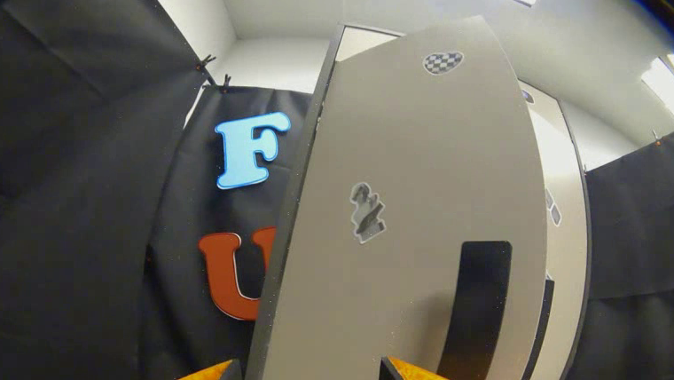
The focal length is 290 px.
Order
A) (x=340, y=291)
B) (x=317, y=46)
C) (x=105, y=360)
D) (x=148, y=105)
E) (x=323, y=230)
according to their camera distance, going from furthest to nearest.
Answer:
1. (x=317, y=46)
2. (x=148, y=105)
3. (x=105, y=360)
4. (x=323, y=230)
5. (x=340, y=291)

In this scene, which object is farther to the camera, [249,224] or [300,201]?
[249,224]

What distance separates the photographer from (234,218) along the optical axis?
0.920m

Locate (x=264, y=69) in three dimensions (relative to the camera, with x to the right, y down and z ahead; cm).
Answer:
(-53.5, -109.2, 201.8)

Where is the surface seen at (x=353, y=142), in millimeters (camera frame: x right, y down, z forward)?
(19, -61, 320)

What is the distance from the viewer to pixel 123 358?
53.0 centimetres

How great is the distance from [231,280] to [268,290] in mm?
653

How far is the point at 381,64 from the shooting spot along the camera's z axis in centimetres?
35.2

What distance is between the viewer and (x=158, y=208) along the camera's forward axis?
0.858 metres

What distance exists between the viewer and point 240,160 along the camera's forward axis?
0.995m

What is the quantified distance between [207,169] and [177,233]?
0.285 m

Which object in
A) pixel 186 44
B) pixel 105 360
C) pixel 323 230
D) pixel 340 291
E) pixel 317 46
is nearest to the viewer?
pixel 340 291

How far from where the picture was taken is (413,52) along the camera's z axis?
0.326m

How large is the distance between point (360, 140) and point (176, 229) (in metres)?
0.806

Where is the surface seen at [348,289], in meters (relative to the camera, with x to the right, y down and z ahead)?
(0.012, 0.102, 0.247)

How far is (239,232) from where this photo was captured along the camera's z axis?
0.905 m

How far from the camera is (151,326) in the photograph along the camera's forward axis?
70.6 cm

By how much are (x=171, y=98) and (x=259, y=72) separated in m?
1.331

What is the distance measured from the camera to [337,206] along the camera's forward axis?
0.967 feet

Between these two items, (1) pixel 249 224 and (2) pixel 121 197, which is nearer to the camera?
(2) pixel 121 197

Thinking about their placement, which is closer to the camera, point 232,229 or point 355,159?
point 355,159

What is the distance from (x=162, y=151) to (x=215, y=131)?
24.4 cm

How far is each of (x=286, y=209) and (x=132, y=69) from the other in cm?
73.2
